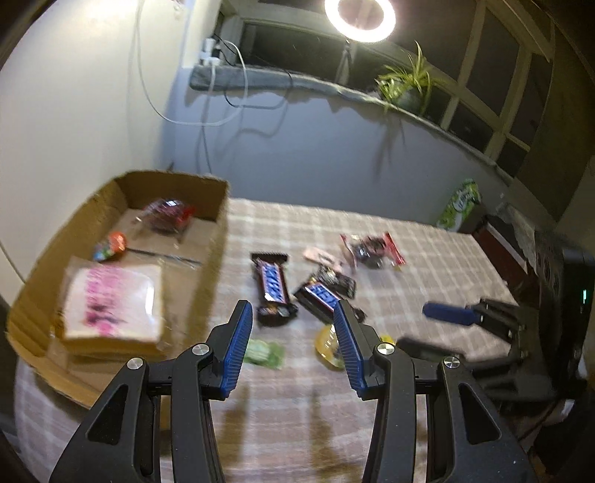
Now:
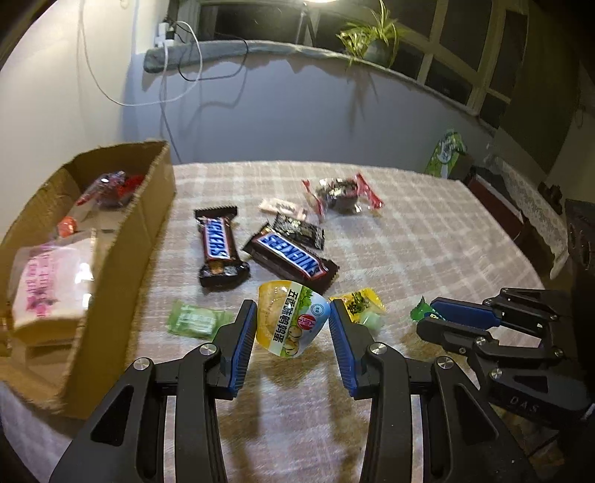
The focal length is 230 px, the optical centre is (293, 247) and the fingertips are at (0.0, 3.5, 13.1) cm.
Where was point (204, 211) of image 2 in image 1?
[259, 255]
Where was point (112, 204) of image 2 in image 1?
[165, 229]
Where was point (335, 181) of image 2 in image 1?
[368, 238]
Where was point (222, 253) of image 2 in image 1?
[278, 296]
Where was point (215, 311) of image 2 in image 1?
[269, 343]
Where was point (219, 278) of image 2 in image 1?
[273, 317]
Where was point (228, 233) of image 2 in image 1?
[282, 279]
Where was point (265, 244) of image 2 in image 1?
[312, 292]
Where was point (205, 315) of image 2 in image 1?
[261, 346]
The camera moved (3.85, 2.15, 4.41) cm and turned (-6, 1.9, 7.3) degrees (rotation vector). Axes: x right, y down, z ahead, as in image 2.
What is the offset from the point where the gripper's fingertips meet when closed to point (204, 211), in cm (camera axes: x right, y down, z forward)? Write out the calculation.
In image 1: (259, 255)
Lens distortion: too large to triangulate
Depth by eye ≈ 20.3 cm
Right of the camera ≈ -8.4 cm
Down from the camera ≈ -3.3 cm
Offset = (right, down, depth) - fingertips = (-8.4, -3.3, 20.3) - (0.0, 3.5, 13.1) = (-8.4, -6.8, 7.2) cm
Between the fingers? no
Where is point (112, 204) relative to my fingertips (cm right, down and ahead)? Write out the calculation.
In image 1: (165, 229)
Lens distortion: too large to triangulate
Depth by eye ≈ 19.4 cm
Right of the camera ≈ -20.2 cm
Down from the camera ≈ -4.8 cm
Offset = (right, down, depth) - fingertips = (-20.2, -4.8, 19.4) - (0.0, 3.5, 13.1) = (-20.2, -8.3, 6.3) cm
Between the fingers? no
